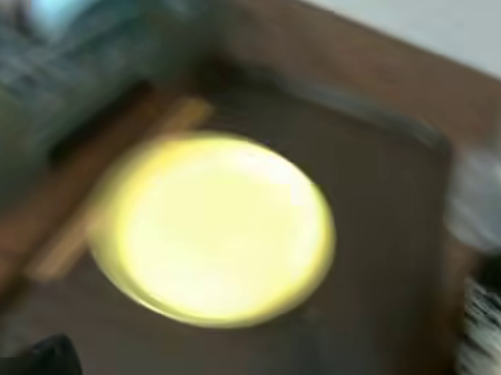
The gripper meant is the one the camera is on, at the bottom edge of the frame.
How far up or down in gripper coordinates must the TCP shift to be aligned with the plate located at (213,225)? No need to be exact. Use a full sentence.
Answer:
The gripper's vertical error to the plate located at (213,225), expressed in its own frame, is 4 in down.
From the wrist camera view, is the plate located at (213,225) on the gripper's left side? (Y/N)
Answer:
Y
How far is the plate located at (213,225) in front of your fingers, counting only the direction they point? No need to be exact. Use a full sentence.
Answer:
The along-axis distance from the fingertips to the plate located at (213,225) works out to 11 in.
